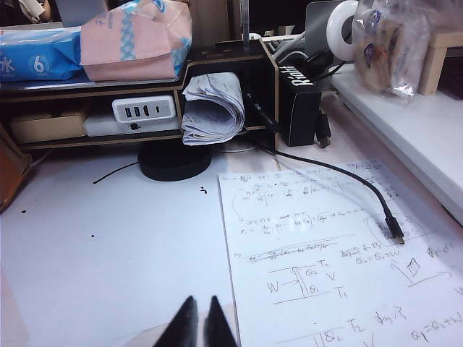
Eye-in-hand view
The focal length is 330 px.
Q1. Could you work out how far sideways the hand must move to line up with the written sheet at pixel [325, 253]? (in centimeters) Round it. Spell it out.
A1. Right: nine centimetres.

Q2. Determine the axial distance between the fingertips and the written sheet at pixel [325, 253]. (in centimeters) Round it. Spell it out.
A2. Sixteen centimetres.

